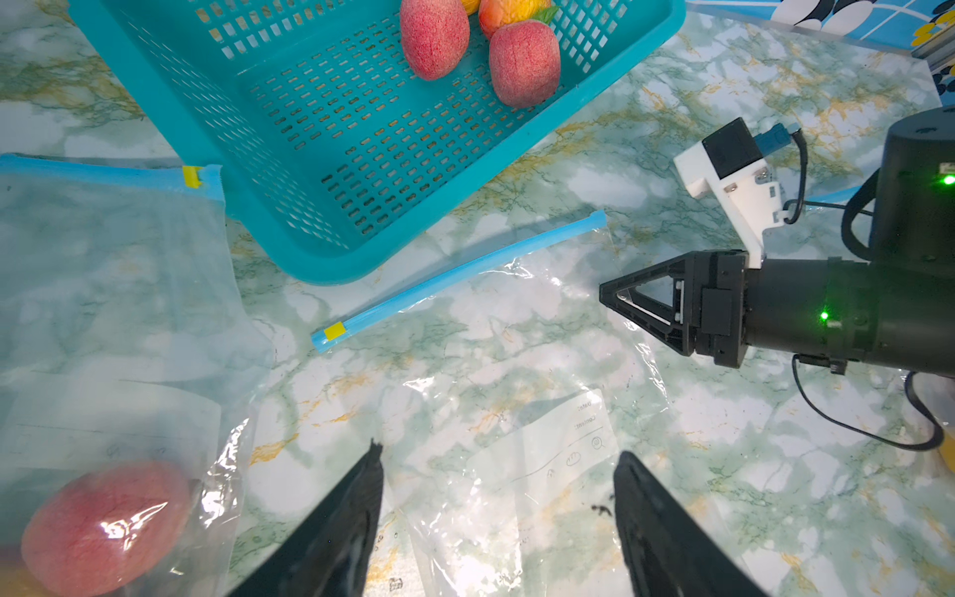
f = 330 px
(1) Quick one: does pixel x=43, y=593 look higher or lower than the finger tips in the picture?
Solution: Lower.
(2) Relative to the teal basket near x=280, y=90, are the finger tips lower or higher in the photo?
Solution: Lower.
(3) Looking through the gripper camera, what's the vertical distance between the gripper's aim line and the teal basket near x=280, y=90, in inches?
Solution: Up by 3.8 inches.
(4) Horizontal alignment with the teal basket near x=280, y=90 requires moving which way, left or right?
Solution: Left.
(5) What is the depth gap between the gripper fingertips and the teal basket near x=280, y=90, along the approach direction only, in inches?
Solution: Approximately 11.0 inches.
